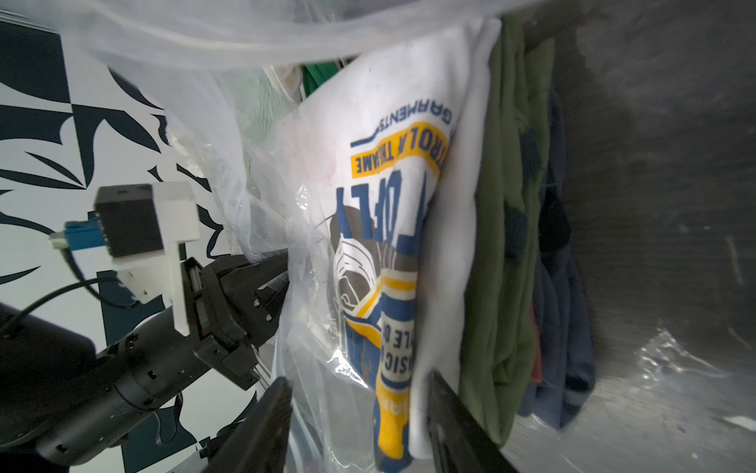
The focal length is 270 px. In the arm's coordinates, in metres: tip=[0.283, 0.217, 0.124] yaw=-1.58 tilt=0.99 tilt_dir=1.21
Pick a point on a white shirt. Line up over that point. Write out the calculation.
White shirt: pixel (408, 184)
Where the gripper would land: (373, 387)
Error right in the image ≈ 0.001 m
Error up in the image ≈ 0.067 m
Image right, in the arm's axes = (cos(yaw), sin(yaw)) = (cos(-1.58), sin(-1.58)) = (-0.009, -1.000)
Image up, in the arm's axes = (-sin(yaw), cos(yaw)) = (1.000, -0.009)
Move = error right × image right + error up × image up = 0.001 × (-0.009, -1.000) + 0.067 × (1.000, -0.009) = (0.067, -0.002) m
Target = tip + move = (0.283, 0.217) + (0.067, -0.002) = (0.350, 0.215) m
Length of the move = √(0.067² + (-0.002)²) = 0.067 m
Lined up before the move (within 0.02 m)? 0.067 ≥ 0.02, so no
